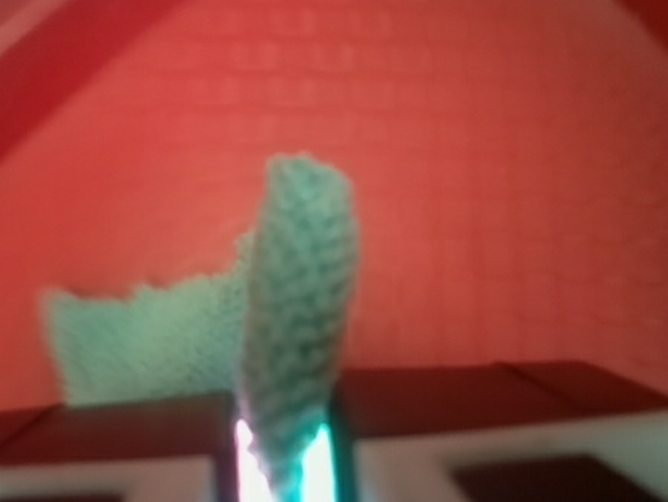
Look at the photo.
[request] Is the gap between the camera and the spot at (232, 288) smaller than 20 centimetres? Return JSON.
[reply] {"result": true}
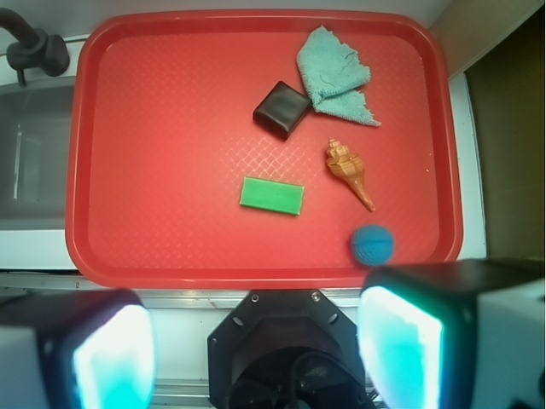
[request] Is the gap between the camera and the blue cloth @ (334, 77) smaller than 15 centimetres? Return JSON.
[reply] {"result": false}
